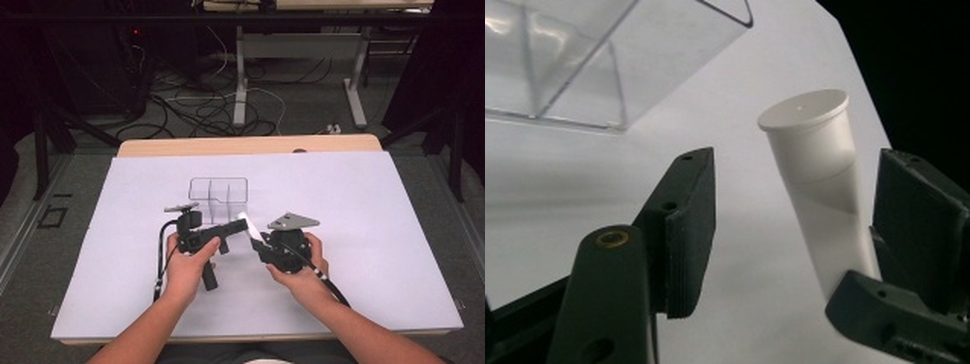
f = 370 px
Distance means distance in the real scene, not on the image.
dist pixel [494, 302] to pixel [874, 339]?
12.3 centimeters
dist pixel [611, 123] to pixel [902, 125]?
98.9 centimeters
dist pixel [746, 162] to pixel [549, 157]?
12.4 centimeters
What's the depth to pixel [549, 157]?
15.5 centimeters
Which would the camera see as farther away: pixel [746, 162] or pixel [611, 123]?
pixel [746, 162]
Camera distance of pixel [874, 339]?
11.6 centimeters
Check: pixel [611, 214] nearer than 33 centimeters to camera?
yes
